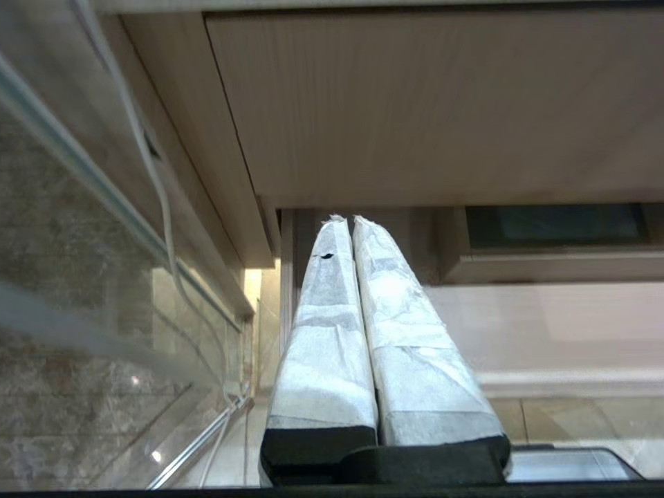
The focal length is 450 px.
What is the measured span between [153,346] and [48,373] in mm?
587

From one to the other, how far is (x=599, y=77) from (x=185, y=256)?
1.456ft

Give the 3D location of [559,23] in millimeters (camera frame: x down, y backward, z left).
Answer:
(-165, -338, -165)

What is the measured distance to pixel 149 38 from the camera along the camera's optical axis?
1.082 feet

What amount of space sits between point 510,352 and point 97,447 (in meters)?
0.753

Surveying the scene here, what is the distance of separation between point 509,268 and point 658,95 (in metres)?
0.340

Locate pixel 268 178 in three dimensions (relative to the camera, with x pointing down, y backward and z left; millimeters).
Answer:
(-82, -530, 76)

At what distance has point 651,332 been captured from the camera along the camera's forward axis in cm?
75.8

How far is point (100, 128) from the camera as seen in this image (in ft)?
1.097

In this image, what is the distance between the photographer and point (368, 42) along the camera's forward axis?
34.7 cm

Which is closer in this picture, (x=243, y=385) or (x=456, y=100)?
(x=456, y=100)

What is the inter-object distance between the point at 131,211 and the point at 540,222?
66.2 cm

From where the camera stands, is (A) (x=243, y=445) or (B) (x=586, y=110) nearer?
(B) (x=586, y=110)

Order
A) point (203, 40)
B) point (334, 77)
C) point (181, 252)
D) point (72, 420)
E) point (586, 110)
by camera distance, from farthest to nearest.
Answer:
point (72, 420), point (181, 252), point (586, 110), point (334, 77), point (203, 40)

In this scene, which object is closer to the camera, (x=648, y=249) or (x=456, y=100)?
(x=456, y=100)

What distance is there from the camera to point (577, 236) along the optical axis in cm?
78.8

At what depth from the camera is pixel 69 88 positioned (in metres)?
0.299

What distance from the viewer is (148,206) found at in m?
0.408

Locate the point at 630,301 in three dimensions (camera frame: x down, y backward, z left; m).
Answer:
(0.089, -0.773, -0.497)

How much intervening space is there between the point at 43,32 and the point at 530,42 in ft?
1.115

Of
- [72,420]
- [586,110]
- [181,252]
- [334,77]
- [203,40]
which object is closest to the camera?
[203,40]

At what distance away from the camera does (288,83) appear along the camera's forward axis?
1.262ft

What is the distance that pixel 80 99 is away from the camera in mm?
311
